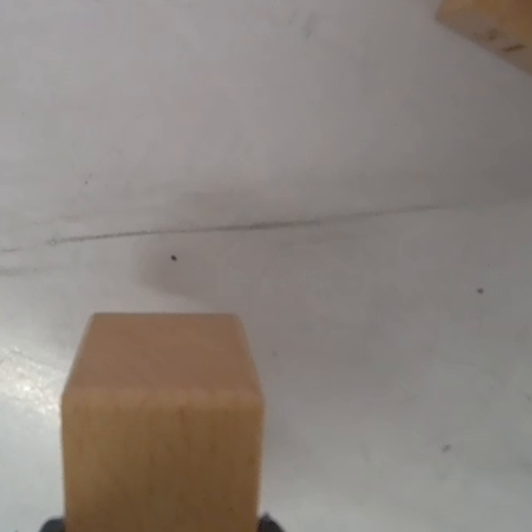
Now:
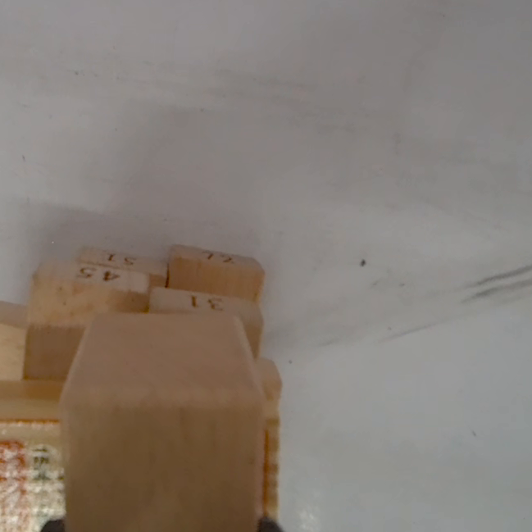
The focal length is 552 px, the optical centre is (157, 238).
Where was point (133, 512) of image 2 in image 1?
moved
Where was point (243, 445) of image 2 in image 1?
moved
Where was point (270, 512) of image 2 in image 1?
moved
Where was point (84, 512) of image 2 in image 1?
moved
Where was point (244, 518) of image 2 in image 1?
on the gripper
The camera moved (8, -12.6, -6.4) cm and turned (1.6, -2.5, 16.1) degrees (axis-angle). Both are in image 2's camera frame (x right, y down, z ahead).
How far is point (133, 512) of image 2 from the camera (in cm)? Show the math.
Same point in image 1: it moved, so can't triangulate
Estimated depth ≈ 8.2 cm
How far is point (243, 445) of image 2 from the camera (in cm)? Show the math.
Same point in image 1: it moved, so can't triangulate
Estimated depth ≈ 8.0 cm
